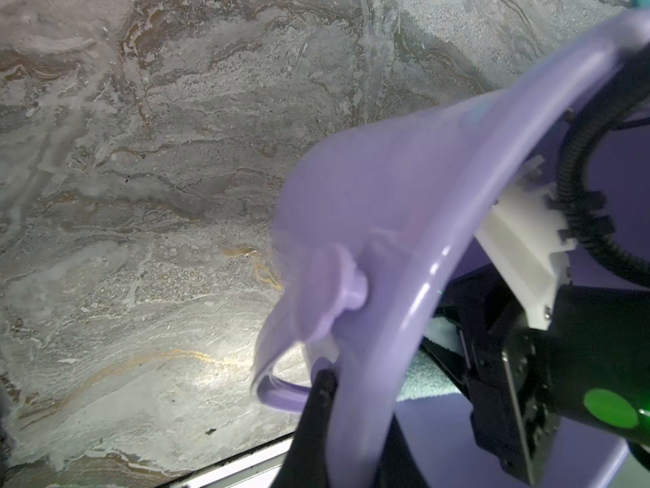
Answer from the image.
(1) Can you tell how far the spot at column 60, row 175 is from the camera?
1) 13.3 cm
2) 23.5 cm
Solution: 2
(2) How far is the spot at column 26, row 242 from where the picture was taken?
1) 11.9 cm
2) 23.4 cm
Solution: 2
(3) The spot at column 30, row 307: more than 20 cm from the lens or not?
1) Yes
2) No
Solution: 1
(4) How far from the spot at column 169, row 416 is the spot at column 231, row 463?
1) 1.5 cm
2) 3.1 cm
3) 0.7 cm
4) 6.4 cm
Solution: 4
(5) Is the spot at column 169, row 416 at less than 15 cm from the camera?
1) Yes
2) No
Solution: 2
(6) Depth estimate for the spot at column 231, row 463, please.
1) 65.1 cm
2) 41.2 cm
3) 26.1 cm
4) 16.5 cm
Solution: 3
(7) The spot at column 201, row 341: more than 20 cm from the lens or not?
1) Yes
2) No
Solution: 1
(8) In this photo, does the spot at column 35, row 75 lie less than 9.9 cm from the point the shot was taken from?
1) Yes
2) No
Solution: 2
